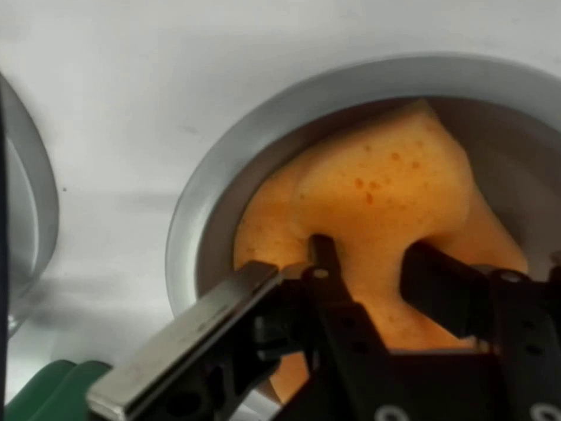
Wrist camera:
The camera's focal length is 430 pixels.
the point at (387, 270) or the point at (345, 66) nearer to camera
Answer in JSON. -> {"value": "point at (345, 66)"}
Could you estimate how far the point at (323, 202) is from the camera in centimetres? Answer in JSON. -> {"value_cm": 13.1}
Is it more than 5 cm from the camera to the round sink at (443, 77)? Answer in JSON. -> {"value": true}
